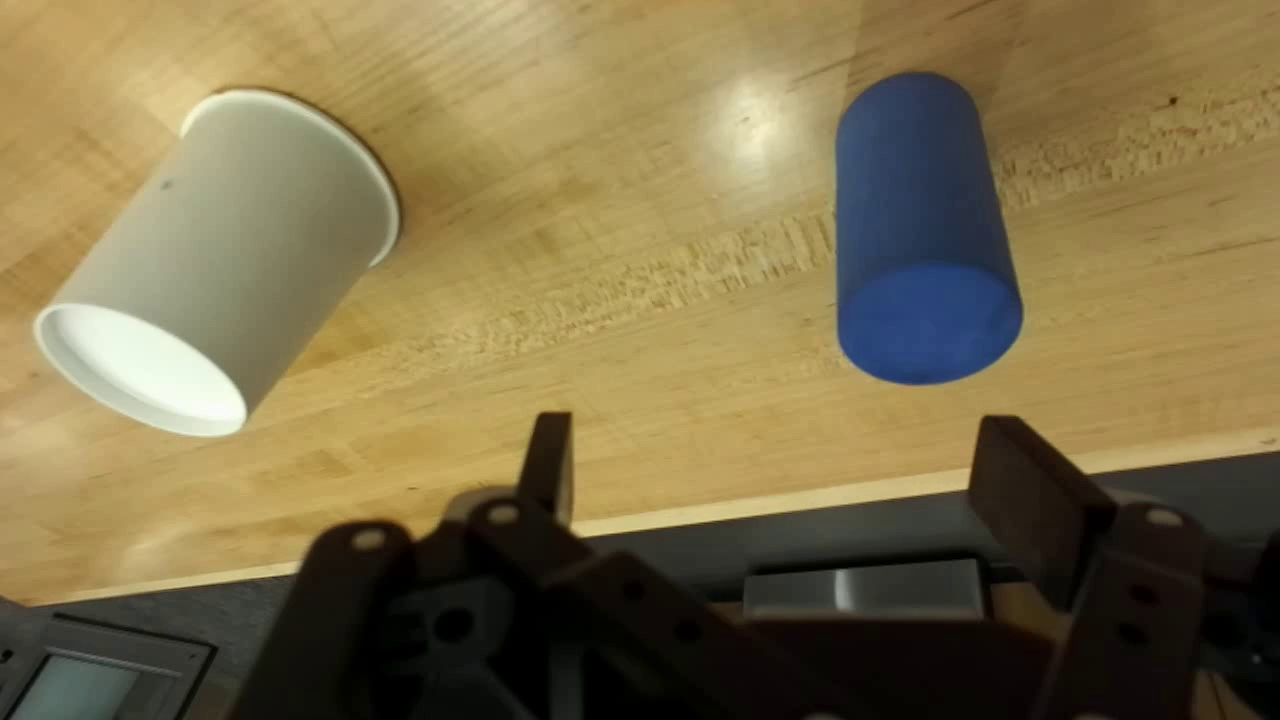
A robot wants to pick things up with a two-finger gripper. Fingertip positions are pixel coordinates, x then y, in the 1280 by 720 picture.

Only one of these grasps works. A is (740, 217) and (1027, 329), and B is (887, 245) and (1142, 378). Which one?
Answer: A

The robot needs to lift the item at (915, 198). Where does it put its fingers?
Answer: [[792, 256], [1062, 220]]

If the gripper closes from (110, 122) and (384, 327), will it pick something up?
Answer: No

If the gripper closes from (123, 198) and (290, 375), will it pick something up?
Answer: Yes

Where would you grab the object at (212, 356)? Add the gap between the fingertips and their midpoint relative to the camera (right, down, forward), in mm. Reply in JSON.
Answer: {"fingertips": [[73, 199], [331, 369]], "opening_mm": 82, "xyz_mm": [-128, -21, 220]}

